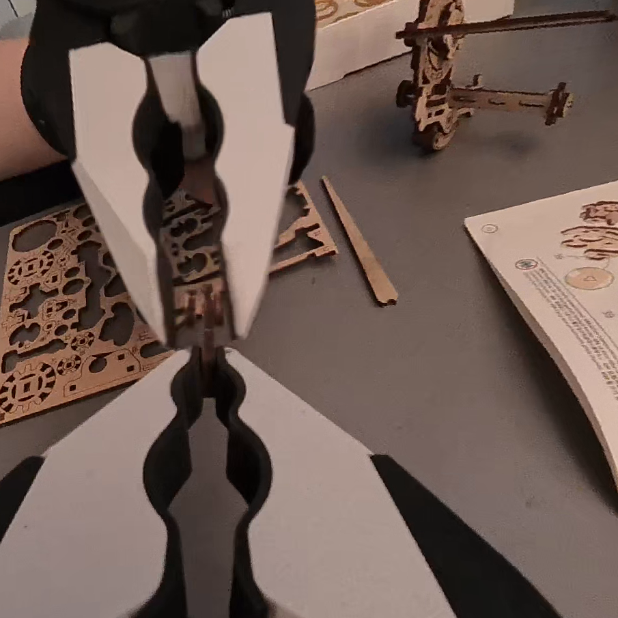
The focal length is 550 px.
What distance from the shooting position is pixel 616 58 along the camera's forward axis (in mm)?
352

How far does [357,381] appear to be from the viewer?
8.80 inches

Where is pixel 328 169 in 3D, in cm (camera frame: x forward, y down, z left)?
(33.1, -7.5, -0.7)

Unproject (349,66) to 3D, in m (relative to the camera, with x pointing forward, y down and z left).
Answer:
(0.396, -0.151, -0.020)

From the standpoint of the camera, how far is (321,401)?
218mm

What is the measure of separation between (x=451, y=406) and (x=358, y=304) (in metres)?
0.065

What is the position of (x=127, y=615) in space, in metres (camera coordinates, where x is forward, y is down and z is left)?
(0.060, 0.038, 0.023)

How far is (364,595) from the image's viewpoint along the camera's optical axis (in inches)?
2.69

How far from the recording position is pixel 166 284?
0.521ft

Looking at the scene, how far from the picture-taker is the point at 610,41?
365 millimetres

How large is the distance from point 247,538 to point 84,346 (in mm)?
210

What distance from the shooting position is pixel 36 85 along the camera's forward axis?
179 millimetres

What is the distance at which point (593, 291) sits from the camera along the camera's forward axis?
22.3cm

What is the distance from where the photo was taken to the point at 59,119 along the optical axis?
0.571 ft
